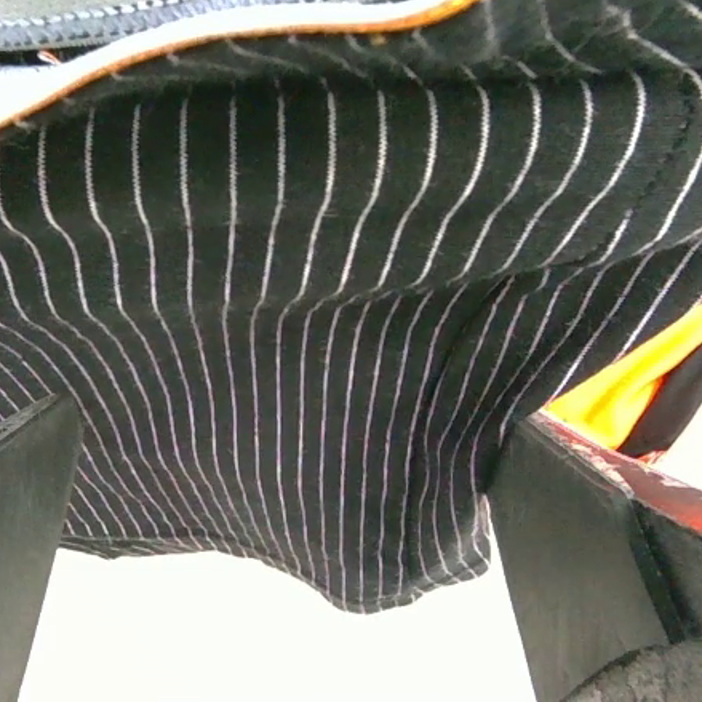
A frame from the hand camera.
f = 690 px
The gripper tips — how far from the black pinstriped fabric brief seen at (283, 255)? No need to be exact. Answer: 0.05 m.
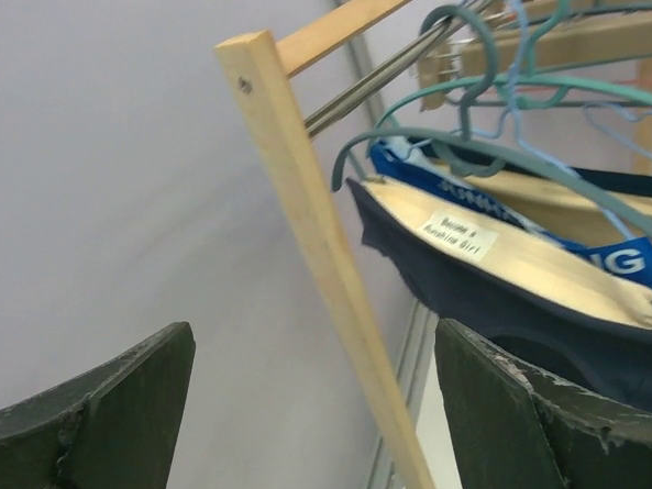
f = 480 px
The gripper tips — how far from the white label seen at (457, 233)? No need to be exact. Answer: 0.25 m.
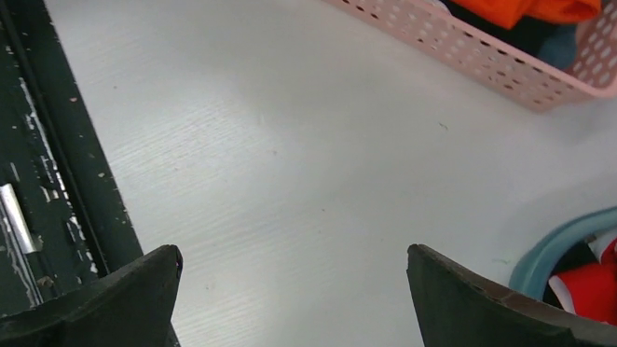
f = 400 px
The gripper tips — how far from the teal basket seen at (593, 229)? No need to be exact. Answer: 0.26 m.
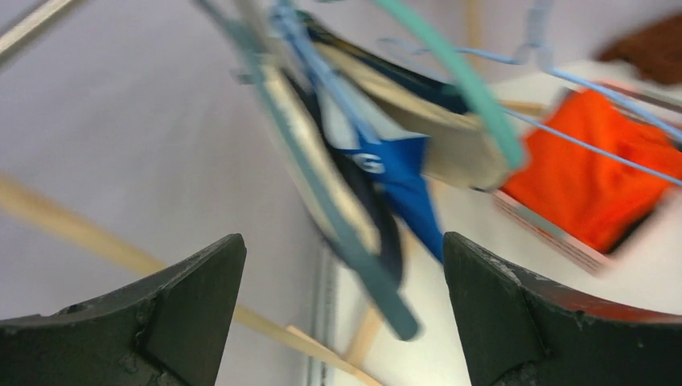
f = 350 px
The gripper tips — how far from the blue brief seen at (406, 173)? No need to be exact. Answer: 0.09 m.
